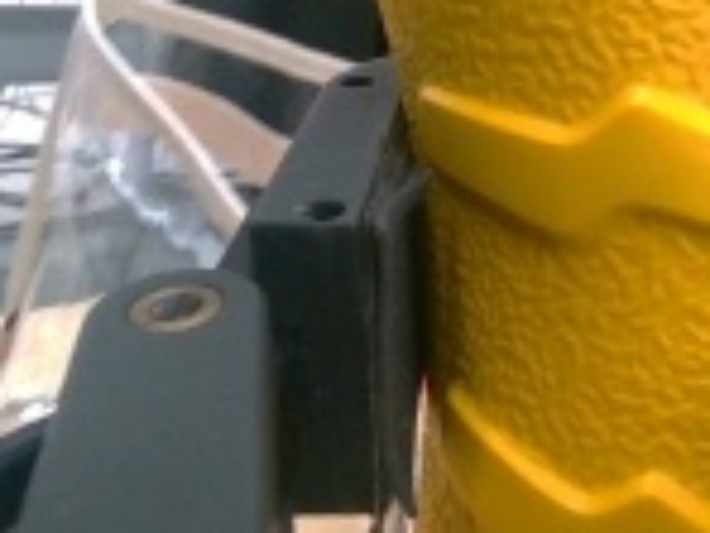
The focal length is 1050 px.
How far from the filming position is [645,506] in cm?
8.4

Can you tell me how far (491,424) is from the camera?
0.297ft

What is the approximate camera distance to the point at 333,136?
9.4 cm

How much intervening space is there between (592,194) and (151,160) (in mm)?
296

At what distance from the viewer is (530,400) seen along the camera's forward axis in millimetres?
88

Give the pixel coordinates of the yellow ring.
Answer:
[635, 175]

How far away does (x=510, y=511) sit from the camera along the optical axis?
90 mm

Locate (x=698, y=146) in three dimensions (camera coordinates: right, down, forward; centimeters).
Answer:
(2.6, -0.9, 7.7)

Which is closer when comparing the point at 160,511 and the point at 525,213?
the point at 160,511

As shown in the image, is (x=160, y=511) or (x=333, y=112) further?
(x=333, y=112)

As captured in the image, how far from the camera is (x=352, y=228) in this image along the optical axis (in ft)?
0.263

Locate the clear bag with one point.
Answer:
(117,175)

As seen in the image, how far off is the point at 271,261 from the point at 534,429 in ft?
0.085

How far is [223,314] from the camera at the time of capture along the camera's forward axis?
0.260 ft

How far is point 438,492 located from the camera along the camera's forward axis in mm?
98

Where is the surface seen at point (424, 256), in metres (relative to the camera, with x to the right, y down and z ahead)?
(0.006, -0.001, 0.093)

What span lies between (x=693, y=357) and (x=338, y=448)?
2.9cm
